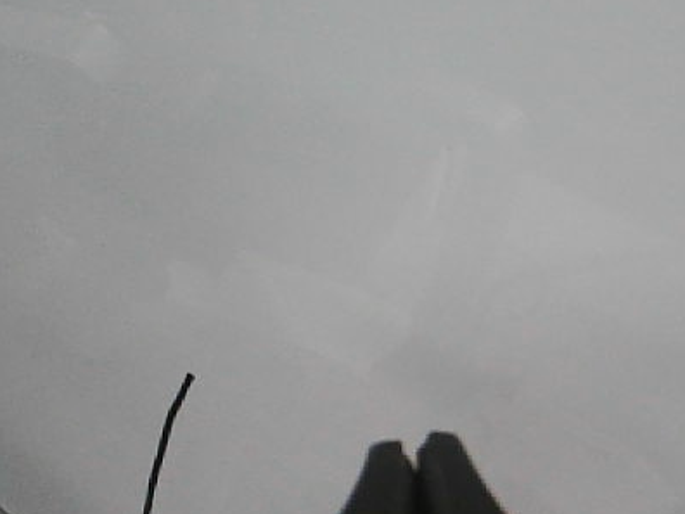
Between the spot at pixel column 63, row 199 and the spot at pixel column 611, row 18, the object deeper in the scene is the spot at pixel column 63, row 199.
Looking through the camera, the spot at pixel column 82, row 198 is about 28.5 cm away.
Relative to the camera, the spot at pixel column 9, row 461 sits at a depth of 37.4 cm.
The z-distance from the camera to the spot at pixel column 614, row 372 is 18.7 cm.
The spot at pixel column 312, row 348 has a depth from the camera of 24.0 cm.
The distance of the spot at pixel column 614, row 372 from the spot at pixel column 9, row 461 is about 28.1 cm.
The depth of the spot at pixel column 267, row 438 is 26.3 cm.
